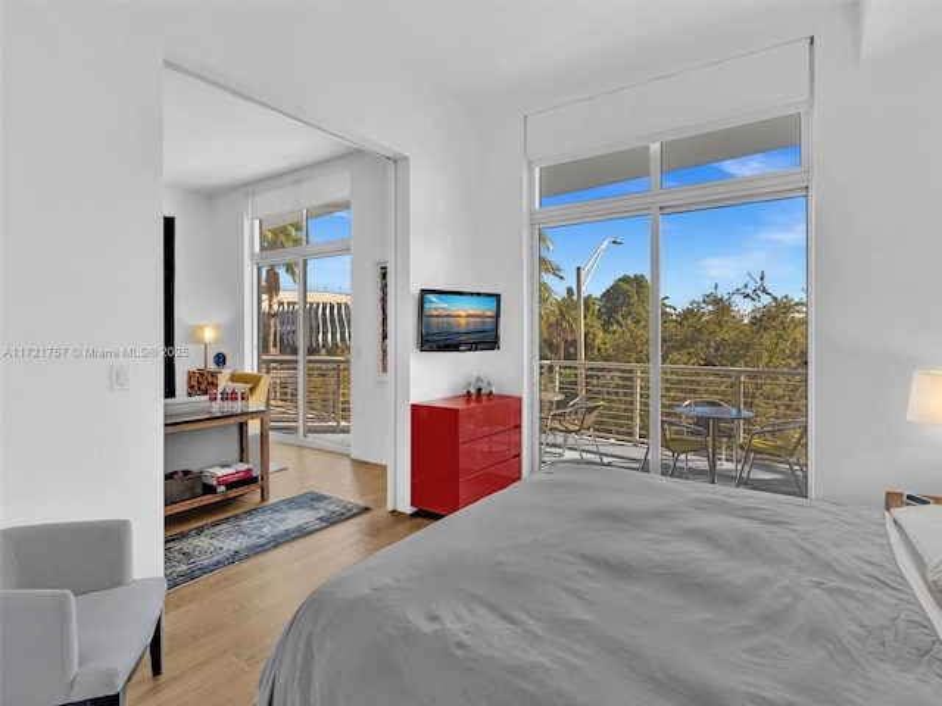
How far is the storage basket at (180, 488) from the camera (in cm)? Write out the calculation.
Endpoints: (163, 488), (202, 488)
Actual size ≈ 25.9 cm
Apparent size = 202 - 163 = 39 px
Focal length ≈ 520 px
Depth = focal length * actual size / apparent size = 520 * 25.9 / 39 = 345.3 cm
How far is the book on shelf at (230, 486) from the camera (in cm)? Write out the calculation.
Endpoints: (202, 489), (258, 481)
Actual size ≈ 40.3 cm
Apparent size = sqrt((258 - 202)^2 + (489 - 481)^2) = 57 px
Depth = focal length * actual size / apparent size = 520 * 40.3 / 57 = 367.6 cm
